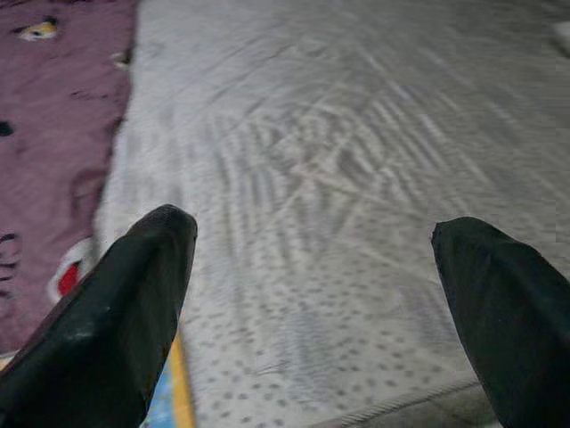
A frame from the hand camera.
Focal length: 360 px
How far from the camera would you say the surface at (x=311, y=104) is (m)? 0.726
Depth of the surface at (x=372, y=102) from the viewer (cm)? 72.0
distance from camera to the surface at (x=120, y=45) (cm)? 88.8
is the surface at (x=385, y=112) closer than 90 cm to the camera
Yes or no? Yes.
